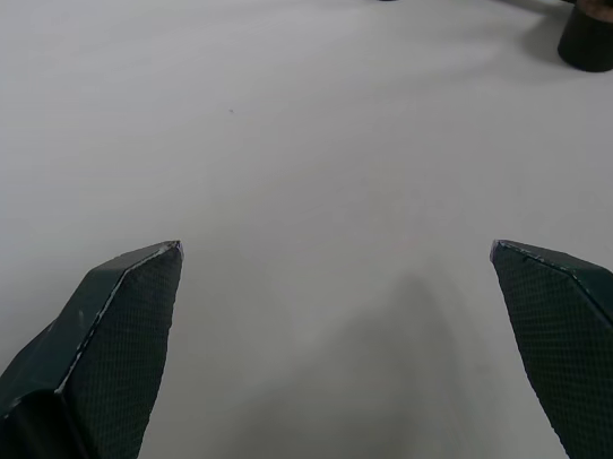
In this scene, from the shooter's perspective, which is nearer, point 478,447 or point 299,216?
point 478,447

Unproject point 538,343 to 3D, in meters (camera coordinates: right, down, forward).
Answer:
(0.043, 0.021, 0.084)

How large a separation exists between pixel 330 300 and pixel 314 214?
2.9 centimetres

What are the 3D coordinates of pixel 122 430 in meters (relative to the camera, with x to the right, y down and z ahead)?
(-0.028, 0.030, 0.067)

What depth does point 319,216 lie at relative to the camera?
0.453ft

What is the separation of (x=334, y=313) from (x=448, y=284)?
0.032 metres

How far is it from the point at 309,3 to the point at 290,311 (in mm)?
163

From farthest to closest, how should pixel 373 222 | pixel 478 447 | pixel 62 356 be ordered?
pixel 373 222
pixel 478 447
pixel 62 356

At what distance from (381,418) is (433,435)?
1.2 centimetres

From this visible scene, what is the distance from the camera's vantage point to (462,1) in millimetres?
205

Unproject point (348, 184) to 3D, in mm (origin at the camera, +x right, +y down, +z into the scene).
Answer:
(14, -14, 145)

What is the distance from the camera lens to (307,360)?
11.2cm

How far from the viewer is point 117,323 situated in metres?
0.068

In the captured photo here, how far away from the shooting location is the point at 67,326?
6.3 centimetres

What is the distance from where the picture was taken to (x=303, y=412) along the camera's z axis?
4.11 inches

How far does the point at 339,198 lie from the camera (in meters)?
0.141

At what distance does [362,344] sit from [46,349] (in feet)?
0.244

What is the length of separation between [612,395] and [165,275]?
0.079m

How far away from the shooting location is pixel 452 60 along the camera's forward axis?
0.591 ft

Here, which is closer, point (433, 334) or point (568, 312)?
point (568, 312)

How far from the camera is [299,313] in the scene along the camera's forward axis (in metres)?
0.119

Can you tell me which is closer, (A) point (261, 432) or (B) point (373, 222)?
(A) point (261, 432)

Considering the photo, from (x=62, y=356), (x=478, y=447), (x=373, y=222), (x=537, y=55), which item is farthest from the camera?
(x=537, y=55)
